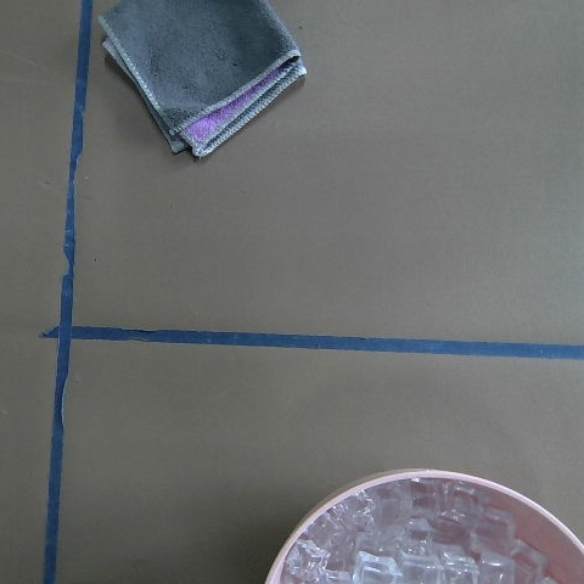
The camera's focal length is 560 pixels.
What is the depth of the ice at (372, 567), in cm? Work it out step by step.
Actual span ≈ 2.6 cm
Opposite edges: (355, 567), (398, 567)
Span in the image = 398 − 355 = 43 px
Depth = focal length × actual span / span in the image = 560 × 2.6 / 43 = 33.9 cm
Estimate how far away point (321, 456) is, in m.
0.414
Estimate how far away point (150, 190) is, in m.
0.443
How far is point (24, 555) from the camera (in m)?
0.435
